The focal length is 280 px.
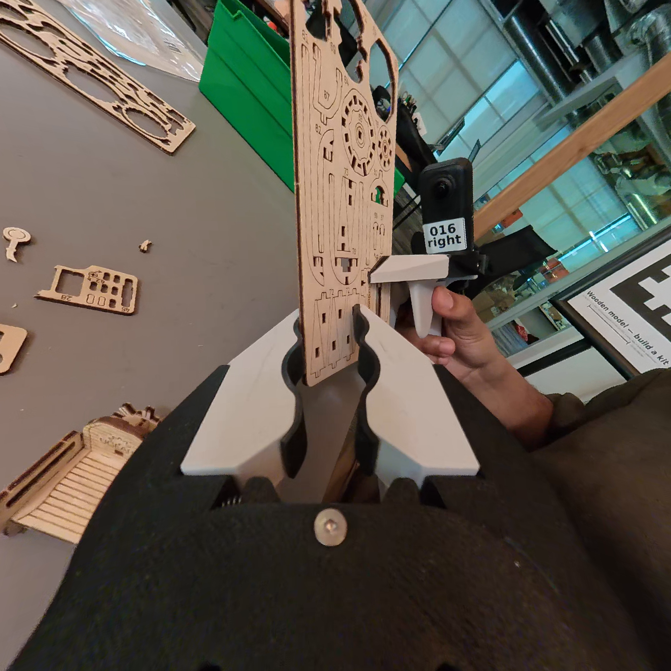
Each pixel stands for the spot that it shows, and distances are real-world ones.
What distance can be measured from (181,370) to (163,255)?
0.089 m

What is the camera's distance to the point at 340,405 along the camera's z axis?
23.3cm

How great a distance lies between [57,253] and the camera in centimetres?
15.0

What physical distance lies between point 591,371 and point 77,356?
274.5 centimetres

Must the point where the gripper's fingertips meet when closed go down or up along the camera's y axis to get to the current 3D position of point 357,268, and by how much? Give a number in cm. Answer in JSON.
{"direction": "up", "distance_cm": 2.2}

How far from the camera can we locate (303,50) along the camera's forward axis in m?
0.106

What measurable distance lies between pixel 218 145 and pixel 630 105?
2855mm

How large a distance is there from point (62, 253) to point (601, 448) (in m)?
0.387

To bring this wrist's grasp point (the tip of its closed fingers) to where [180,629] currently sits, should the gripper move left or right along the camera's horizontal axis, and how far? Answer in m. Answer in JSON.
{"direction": "left", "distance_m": 0.022}

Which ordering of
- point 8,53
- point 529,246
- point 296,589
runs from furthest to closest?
point 529,246, point 8,53, point 296,589

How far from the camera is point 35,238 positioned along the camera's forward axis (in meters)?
0.147

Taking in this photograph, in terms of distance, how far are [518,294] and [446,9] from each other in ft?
16.274

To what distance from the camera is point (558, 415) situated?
1.078 feet

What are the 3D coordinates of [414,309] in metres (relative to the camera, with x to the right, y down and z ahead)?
(0.054, -0.018, 0.194)

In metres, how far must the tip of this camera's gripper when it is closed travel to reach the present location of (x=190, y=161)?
0.246

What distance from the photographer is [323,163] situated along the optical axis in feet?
0.399

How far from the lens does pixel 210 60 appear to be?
0.353 m

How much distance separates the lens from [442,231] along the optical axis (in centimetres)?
27.5

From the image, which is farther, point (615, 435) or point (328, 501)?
point (615, 435)

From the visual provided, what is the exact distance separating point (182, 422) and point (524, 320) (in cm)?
529.4

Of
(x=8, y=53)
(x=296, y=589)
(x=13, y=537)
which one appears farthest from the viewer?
(x=8, y=53)

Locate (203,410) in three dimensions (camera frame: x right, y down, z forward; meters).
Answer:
(-0.036, 0.021, 0.077)

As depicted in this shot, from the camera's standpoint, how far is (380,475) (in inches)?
3.02

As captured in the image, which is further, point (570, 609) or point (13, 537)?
point (13, 537)

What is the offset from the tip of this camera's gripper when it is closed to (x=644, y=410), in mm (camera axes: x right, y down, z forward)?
(259, 77, 83)

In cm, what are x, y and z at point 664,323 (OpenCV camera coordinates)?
(61.1, -2.2, 52.3)
